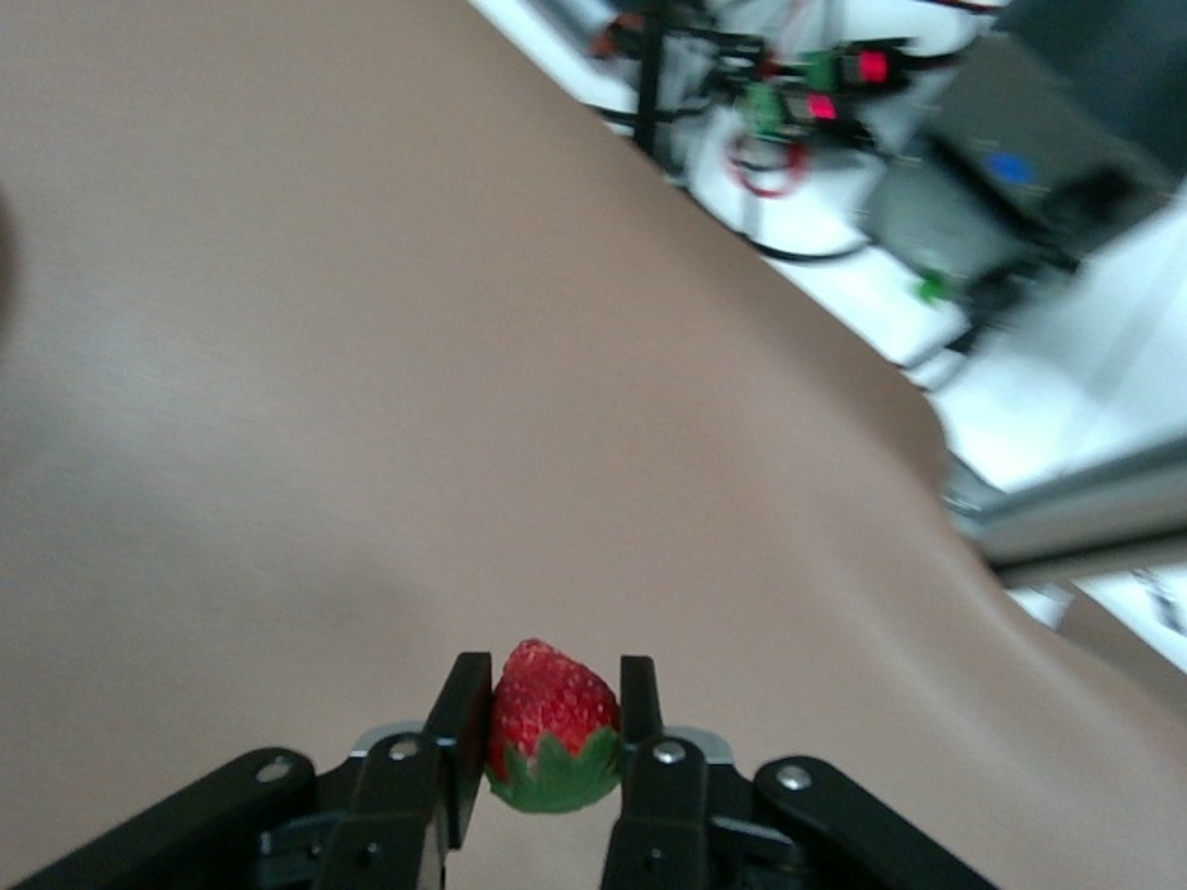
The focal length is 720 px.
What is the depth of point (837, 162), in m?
0.43
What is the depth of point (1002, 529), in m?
0.33
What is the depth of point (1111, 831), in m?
0.33
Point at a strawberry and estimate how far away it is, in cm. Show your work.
Location: (551, 729)
Edges: (554, 648), (554, 813)
Size in the image = 813 − 648 = 165 px
Physical size ≈ 3.3 cm
Depth = focal length × physical size ÷ size in the image = 720 × 3.3 ÷ 165 = 14.4 cm
